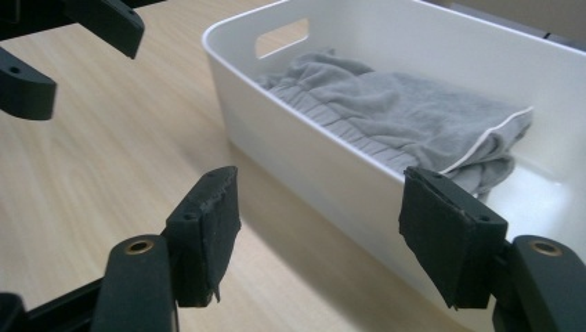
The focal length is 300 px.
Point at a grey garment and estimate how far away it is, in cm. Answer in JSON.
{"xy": [418, 122], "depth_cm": 25.7}
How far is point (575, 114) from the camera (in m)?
0.231
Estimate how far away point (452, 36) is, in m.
0.266
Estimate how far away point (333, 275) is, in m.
0.198
